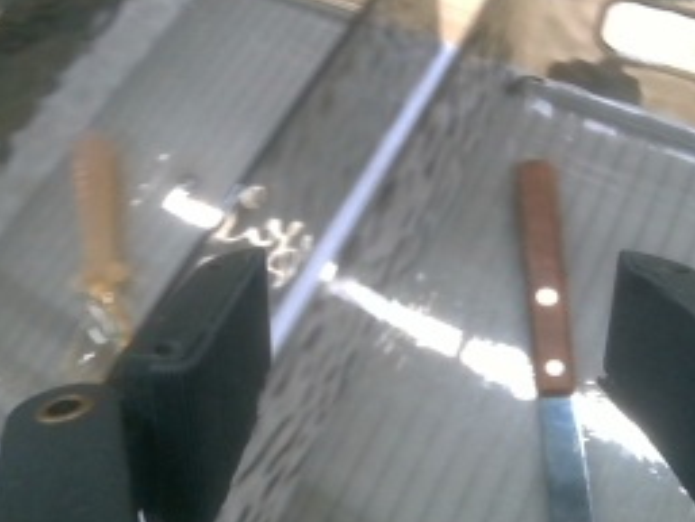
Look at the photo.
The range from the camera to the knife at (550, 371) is two hundred twenty-three millimetres.
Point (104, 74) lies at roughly three hundred fourteen millimetres from the camera.
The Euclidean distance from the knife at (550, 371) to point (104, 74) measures two hundred sixty-five millimetres.
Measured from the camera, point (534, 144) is two hundred sixty-four millimetres away.
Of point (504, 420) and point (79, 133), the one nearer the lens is point (504, 420).
